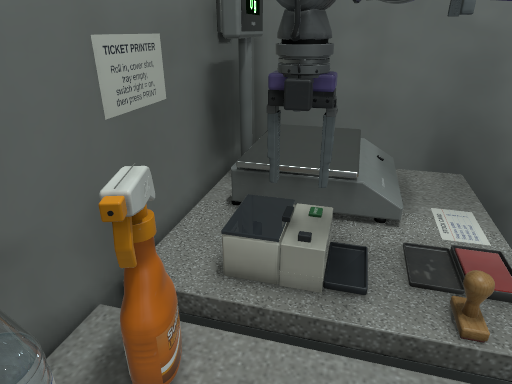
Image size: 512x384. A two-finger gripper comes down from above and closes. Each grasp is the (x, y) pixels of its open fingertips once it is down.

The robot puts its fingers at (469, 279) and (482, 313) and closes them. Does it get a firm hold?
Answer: Yes

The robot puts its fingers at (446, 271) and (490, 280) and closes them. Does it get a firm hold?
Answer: No

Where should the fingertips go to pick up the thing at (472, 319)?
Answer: [[450, 290], [498, 296]]

